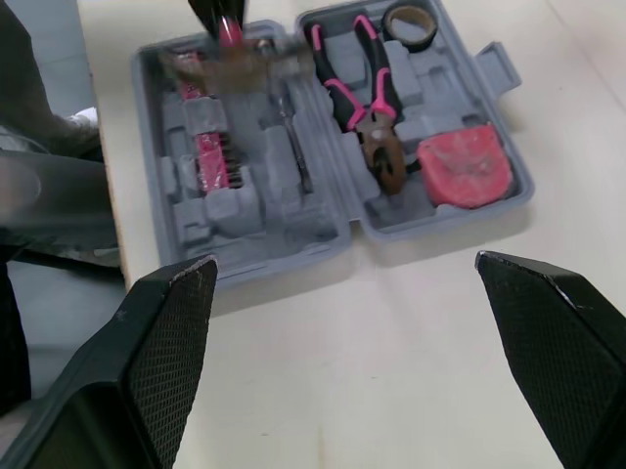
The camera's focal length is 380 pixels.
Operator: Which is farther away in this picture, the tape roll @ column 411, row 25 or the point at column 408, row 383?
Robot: The tape roll @ column 411, row 25
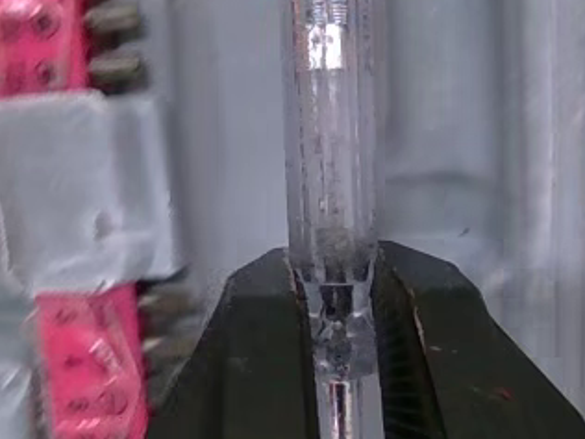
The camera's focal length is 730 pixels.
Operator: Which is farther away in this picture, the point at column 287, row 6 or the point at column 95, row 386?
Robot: The point at column 95, row 386
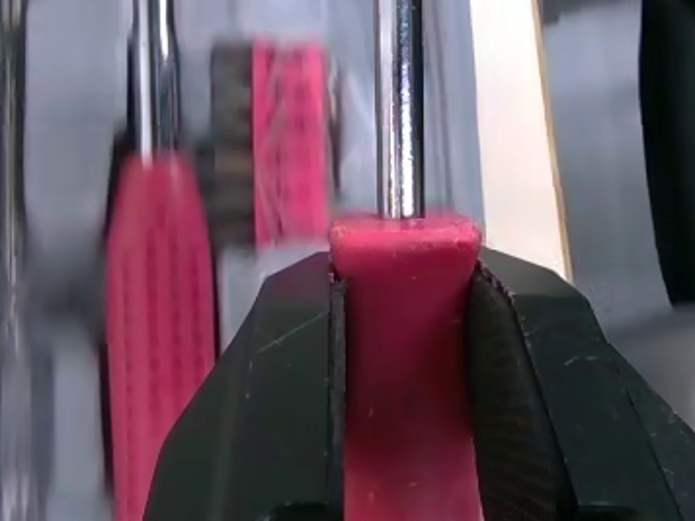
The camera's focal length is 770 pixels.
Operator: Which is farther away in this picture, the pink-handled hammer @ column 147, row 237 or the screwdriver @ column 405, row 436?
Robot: The pink-handled hammer
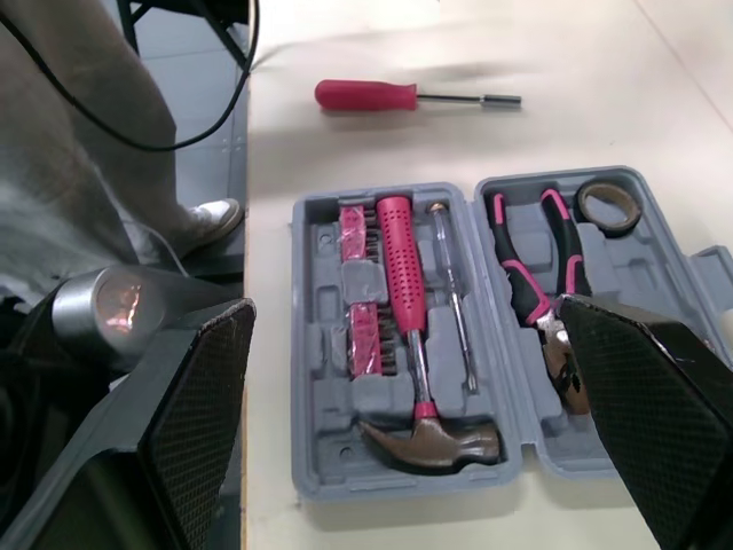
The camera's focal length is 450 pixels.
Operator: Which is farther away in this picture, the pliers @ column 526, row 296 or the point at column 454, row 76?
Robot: The point at column 454, row 76
